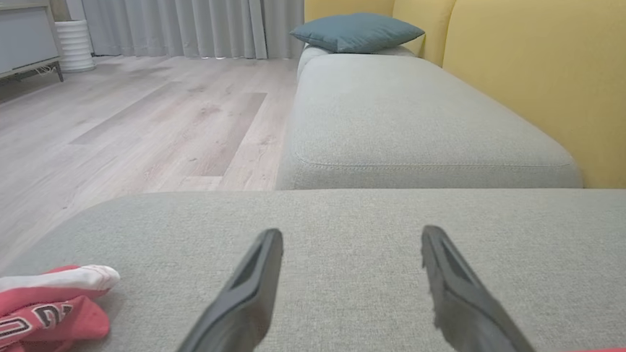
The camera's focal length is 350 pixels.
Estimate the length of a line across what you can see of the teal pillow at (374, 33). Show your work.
Physical span ≈ 65.5 cm
Edges: (290, 33), (423, 33)
Span in the image = 423 - 290 = 133 px
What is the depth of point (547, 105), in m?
0.804
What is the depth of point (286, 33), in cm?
341.2
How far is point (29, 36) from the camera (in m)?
2.116
